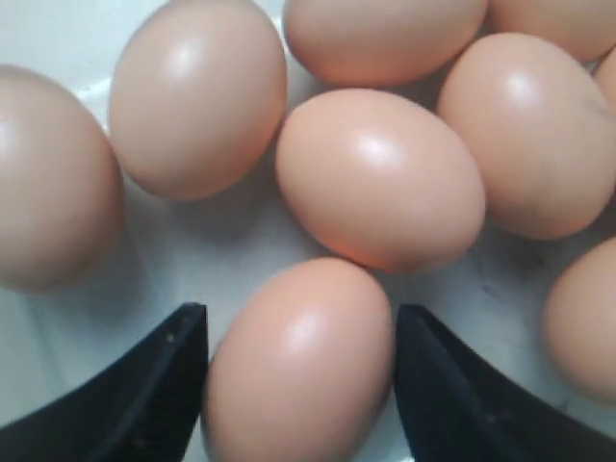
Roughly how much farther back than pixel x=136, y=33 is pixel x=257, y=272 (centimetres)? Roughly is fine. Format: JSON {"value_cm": 3}
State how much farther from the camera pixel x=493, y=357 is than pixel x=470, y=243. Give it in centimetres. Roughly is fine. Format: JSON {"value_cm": 3}
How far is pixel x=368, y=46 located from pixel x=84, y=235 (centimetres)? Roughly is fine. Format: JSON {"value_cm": 8}
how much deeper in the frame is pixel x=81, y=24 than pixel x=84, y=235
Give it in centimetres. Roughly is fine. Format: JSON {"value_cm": 4}
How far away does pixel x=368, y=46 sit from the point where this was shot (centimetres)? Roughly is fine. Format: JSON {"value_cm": 12}
